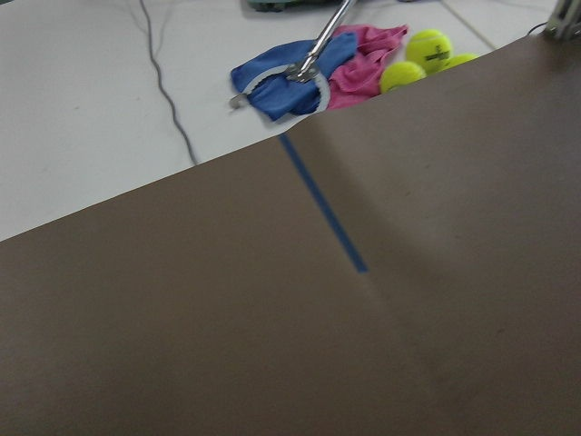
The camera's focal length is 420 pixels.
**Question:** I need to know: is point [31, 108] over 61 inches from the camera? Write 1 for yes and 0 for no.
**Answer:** 0

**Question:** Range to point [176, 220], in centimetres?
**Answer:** About 45.3 centimetres.

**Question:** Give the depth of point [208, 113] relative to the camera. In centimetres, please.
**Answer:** About 62.2 centimetres.

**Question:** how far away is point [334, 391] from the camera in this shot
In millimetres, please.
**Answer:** About 352 millimetres.

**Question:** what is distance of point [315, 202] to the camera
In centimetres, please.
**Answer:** About 45.0 centimetres.

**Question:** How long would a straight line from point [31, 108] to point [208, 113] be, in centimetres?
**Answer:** About 27.4 centimetres.

